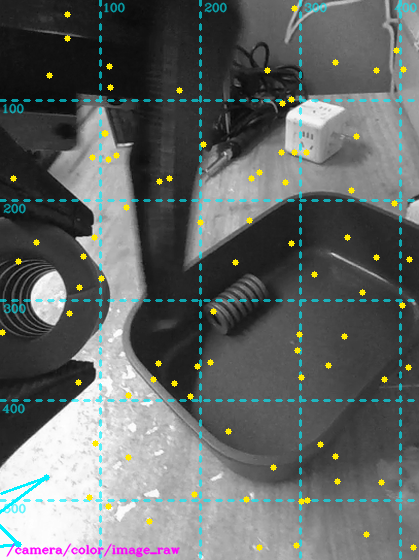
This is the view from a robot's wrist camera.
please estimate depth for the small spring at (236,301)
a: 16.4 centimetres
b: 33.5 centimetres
b
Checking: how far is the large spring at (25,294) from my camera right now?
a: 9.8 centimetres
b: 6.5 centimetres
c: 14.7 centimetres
a
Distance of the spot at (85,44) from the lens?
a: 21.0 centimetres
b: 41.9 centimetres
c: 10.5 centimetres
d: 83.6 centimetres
c
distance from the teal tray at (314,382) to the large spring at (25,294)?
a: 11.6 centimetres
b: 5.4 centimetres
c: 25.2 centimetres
c
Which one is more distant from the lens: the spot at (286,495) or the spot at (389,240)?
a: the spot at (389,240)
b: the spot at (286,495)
a
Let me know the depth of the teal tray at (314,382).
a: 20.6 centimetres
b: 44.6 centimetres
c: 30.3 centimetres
c
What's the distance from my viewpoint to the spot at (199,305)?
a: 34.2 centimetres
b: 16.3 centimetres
a
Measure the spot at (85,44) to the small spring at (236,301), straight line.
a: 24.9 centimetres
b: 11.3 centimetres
a
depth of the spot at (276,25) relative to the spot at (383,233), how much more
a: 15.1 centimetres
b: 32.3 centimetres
b
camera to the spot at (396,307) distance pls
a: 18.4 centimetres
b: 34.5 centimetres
b
